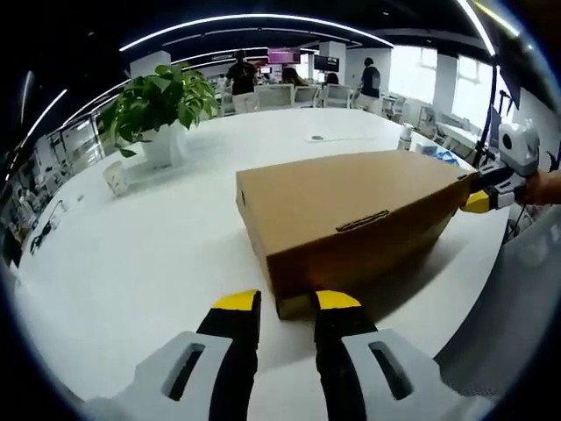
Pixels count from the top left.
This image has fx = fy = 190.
How far is the spot at pixel (252, 95) away from the white worktop located at (149, 255)?
254.7 centimeters
Could you tell me how far apart the shoe box located at (351, 224) and the spot at pixel (329, 187) really are?
4.8 centimeters
Please report the distance between the lens and the white worktop located at (149, 255).
22.1 centimeters
Distance of the shoe box located at (351, 224) from the lens?
10.3 centimeters
